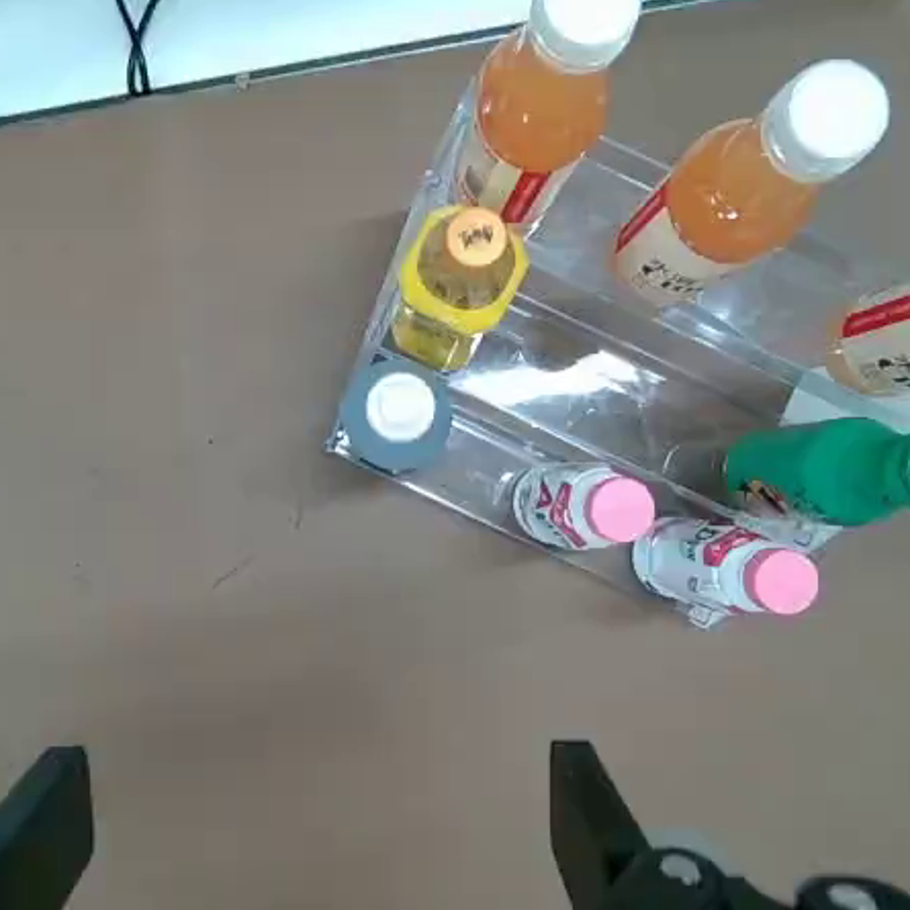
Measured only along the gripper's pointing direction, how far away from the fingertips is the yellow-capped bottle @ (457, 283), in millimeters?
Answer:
~247 millimeters
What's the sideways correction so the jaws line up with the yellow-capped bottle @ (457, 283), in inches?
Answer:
right 2.0 inches
